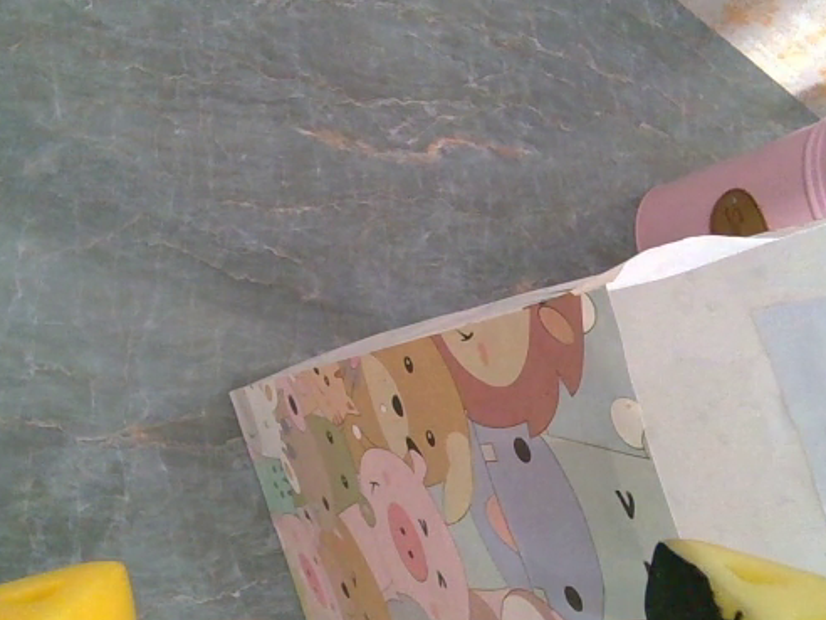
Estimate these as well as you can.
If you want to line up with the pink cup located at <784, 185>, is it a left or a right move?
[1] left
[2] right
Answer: [2]
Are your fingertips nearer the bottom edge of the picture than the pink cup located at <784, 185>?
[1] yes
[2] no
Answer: [1]
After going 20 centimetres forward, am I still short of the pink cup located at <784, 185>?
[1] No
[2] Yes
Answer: [2]
